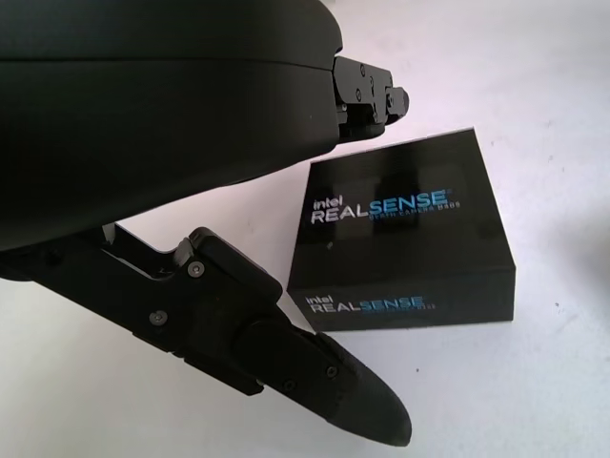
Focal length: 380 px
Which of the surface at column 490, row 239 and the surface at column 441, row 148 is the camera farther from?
surface at column 441, row 148
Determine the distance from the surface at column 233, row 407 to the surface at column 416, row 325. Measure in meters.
0.097
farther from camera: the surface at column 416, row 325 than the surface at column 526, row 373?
yep
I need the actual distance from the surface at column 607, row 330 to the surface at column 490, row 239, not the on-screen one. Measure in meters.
0.060
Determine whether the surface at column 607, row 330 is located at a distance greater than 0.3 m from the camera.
nope
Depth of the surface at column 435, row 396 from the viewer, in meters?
0.153
